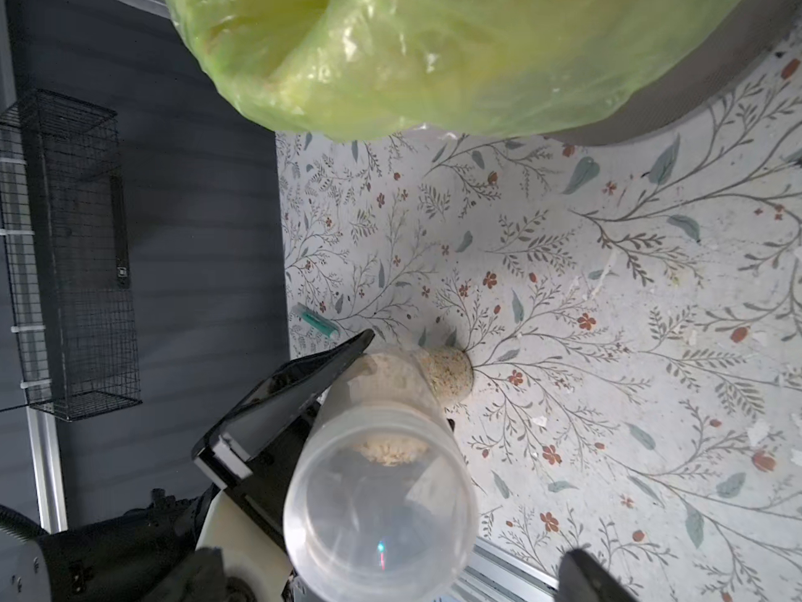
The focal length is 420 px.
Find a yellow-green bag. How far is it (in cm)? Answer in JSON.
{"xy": [352, 55], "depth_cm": 11.6}
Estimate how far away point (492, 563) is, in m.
0.464
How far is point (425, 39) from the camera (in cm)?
11.0
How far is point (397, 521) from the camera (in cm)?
11.2
